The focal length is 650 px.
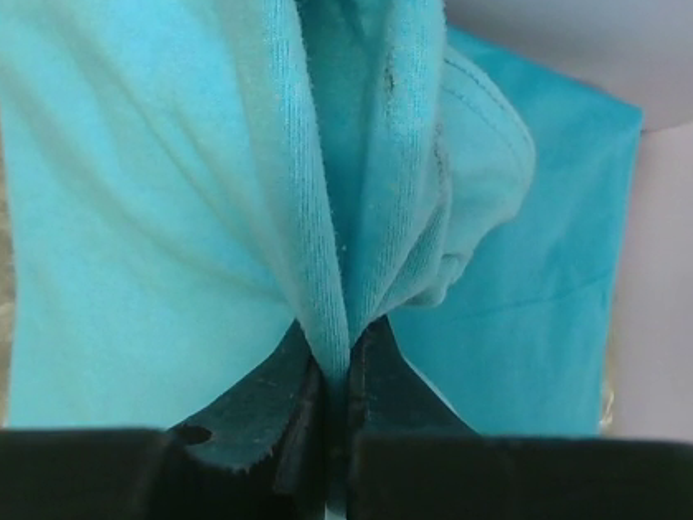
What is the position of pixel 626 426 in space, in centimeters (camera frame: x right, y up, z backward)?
(21.0, -12.5, -48.4)

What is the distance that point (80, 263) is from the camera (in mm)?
198

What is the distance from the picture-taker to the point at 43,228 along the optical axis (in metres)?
0.207

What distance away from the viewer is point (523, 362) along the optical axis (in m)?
0.320

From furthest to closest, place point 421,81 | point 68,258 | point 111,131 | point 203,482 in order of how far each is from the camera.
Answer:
point 68,258 → point 111,131 → point 421,81 → point 203,482

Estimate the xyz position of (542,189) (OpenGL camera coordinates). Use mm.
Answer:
(100, 36, -326)

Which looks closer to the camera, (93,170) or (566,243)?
(93,170)

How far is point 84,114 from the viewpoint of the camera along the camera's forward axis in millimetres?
179

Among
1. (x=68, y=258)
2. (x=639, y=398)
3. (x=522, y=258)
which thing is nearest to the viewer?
(x=68, y=258)

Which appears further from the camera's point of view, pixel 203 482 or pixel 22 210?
pixel 22 210

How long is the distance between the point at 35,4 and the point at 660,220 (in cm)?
44.0

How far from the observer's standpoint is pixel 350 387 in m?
0.093

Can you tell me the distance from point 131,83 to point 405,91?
0.256ft

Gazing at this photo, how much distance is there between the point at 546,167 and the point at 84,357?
9.26 inches

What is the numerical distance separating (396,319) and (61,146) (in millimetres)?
151

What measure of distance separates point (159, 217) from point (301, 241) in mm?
74

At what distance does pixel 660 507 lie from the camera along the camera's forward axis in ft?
0.102

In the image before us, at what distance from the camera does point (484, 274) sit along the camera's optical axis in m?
0.306

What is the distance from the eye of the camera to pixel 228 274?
15.8 centimetres

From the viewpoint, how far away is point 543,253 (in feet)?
1.072

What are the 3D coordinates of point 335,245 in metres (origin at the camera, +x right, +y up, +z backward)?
(-0.002, 0.003, -0.109)

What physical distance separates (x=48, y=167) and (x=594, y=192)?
0.883ft

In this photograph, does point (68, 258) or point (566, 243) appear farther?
point (566, 243)
